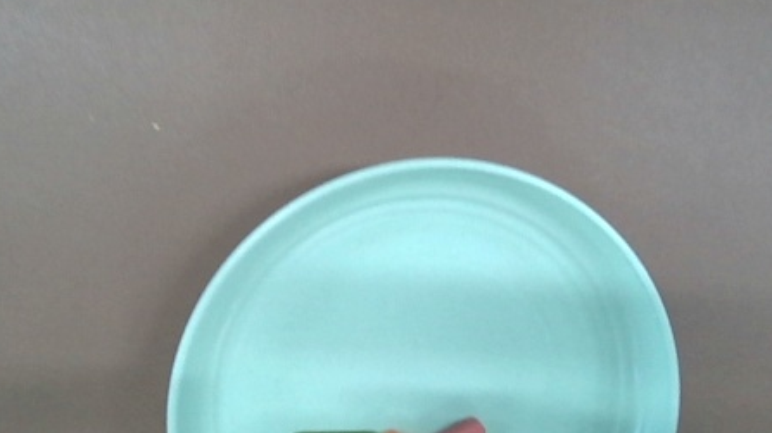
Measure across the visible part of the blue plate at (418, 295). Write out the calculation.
Physical size ≈ 19.0 cm
Opposite edges: (193, 316), (678, 386)
Apparent size = √((678 − 193)² + (386 − 316)²) = 490 px
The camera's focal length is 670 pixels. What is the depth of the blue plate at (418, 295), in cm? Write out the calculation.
Distance from the camera = focal length × physical size / apparent size = 670 × 19.0 / 490 = 26.0 cm
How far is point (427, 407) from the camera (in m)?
0.274
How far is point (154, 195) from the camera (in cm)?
25.7
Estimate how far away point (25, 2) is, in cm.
24.4
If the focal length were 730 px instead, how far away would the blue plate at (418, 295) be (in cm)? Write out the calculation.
Distance from the camera = focal length × physical size / apparent size = 730 × 19.0 / 490 = 28.3 cm
